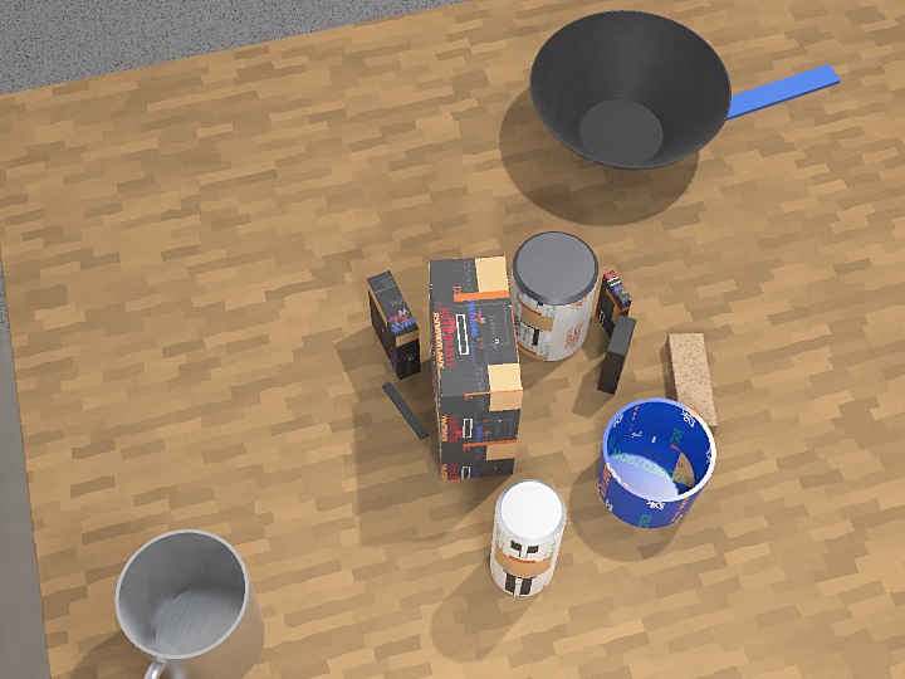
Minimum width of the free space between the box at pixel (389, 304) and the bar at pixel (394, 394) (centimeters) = 0.8
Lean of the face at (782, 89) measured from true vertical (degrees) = 90
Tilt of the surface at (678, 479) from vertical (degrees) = 90
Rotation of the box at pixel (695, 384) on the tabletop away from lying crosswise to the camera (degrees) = 88
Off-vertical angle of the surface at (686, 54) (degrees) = 34
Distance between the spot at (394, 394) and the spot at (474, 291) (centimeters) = 17.7
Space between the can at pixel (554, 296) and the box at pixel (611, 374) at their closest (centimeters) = 2.5
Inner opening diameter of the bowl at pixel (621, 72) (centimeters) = 19.0
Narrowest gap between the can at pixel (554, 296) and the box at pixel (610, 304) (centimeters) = 1.1
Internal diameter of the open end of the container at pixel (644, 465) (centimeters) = 8.5
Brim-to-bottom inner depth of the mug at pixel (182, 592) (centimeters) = 11.4
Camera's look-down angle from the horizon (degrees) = 61
